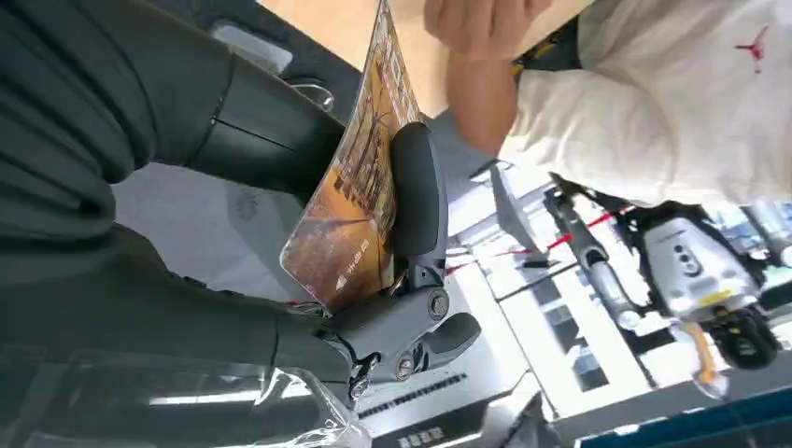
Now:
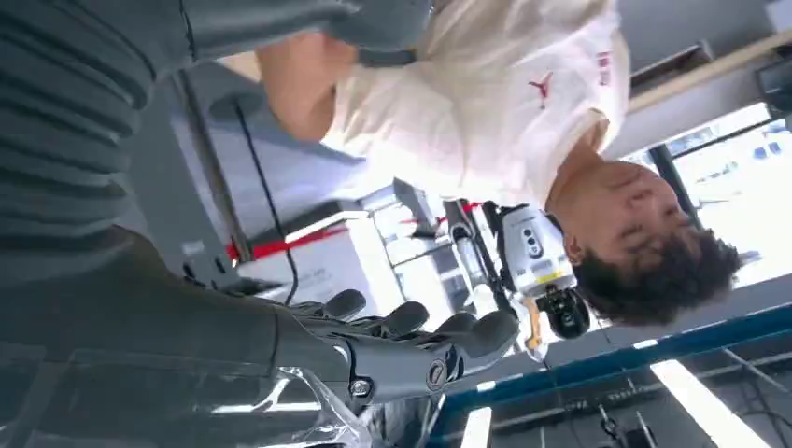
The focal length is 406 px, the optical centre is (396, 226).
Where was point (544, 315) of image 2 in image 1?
[711, 342]
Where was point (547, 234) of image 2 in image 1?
[704, 248]
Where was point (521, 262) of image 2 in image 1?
[675, 283]
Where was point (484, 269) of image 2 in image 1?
[626, 294]
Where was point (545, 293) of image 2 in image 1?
[713, 316]
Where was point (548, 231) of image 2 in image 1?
[705, 245]
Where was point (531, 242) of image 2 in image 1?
[685, 259]
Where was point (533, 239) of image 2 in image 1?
[687, 255]
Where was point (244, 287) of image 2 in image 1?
hidden
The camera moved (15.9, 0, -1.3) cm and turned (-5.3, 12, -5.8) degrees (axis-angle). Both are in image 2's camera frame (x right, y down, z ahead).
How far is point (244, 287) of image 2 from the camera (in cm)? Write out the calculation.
In image 1: hidden, so can't triangulate
Depth by eye: about 110.6 cm
